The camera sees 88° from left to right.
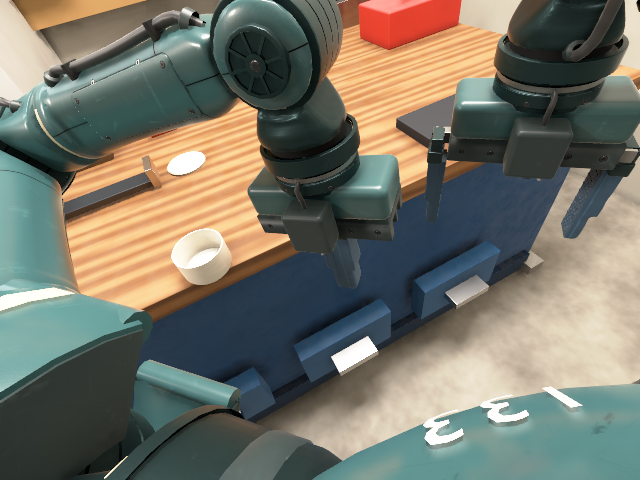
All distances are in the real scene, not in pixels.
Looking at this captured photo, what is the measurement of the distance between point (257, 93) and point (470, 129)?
157 mm

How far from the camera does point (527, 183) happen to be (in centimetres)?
110.8

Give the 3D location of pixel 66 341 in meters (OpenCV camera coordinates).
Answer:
(-0.074, 0.030, 0.096)

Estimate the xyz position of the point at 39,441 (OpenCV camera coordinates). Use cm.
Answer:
(-7.5, 5.4, 8.8)

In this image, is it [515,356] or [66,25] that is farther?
[66,25]

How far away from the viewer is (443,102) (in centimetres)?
91.5

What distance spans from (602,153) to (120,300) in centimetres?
74.6

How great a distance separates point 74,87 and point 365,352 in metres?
0.981

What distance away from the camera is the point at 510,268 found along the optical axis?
146.4 cm

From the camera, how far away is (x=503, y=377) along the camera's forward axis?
1.232 metres

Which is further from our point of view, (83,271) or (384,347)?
(384,347)

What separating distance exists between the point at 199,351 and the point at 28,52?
224.0 centimetres

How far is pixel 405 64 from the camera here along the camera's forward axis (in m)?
1.195

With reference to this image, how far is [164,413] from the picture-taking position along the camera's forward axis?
0.668 ft

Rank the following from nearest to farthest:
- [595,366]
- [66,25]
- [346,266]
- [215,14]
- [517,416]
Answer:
[517,416] < [215,14] < [346,266] < [595,366] < [66,25]

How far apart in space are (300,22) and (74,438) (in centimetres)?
18.3

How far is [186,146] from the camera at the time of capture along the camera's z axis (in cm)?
102.9

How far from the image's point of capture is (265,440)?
0.109 meters

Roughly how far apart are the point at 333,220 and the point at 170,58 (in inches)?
5.56

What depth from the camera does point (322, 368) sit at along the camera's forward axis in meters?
1.076

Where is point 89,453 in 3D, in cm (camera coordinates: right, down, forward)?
(-7.2, 6.7, 10.3)

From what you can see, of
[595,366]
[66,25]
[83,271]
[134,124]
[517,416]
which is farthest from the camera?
[66,25]

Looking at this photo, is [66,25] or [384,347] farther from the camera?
[66,25]
